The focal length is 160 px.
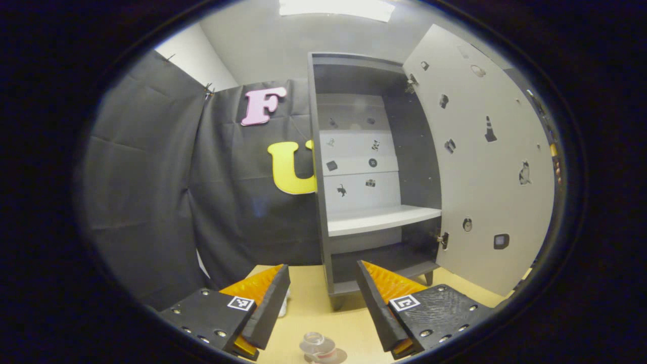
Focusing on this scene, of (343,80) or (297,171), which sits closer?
(343,80)

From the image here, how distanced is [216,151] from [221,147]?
43 millimetres

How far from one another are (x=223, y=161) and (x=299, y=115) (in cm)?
57.0

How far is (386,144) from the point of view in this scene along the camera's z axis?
0.710 meters

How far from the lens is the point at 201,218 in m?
0.745

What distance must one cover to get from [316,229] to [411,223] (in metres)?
0.464

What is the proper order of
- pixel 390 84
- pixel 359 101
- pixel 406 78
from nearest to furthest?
pixel 406 78, pixel 390 84, pixel 359 101

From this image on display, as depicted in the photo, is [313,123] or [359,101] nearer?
[313,123]

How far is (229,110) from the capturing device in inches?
34.58

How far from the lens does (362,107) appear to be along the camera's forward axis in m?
0.724

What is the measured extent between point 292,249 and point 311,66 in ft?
3.074

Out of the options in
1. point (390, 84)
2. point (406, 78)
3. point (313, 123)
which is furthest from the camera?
point (390, 84)

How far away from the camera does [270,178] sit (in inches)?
32.64

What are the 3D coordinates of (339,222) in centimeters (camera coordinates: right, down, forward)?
(5.1, 12.9, 46.3)

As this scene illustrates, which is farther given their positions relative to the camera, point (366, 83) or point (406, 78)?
point (366, 83)

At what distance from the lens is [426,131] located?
43.6 centimetres

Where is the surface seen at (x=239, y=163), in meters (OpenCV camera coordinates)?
(-0.468, -0.130, 0.829)

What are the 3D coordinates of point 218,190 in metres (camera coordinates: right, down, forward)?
(-0.591, 0.046, 0.786)

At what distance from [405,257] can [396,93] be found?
2.544ft

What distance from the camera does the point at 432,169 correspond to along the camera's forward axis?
1.450ft

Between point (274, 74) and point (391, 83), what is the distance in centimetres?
244.3

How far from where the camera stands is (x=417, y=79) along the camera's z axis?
0.376 metres

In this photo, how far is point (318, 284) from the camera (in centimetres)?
57.1
